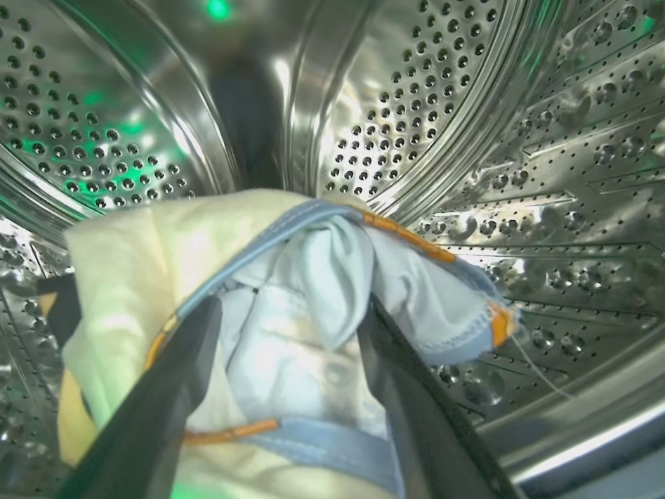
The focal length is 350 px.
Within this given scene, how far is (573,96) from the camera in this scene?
0.824 ft

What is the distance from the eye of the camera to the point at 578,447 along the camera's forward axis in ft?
0.416

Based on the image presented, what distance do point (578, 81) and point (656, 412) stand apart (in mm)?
225

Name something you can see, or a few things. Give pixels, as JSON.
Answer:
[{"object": "clothes", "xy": [130, 279]}]

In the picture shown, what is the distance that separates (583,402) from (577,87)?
0.218 meters

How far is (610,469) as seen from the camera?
11.7 cm

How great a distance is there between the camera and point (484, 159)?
0.305m

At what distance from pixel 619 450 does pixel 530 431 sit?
0.031 meters

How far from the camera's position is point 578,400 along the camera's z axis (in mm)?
141

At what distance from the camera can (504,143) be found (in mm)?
292

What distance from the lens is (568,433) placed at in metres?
0.132

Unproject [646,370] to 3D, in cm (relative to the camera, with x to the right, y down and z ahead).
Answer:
(11.1, 4.3, 12.9)

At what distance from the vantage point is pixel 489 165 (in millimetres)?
299

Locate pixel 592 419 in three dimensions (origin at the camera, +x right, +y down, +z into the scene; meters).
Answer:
(0.093, 0.061, 0.131)
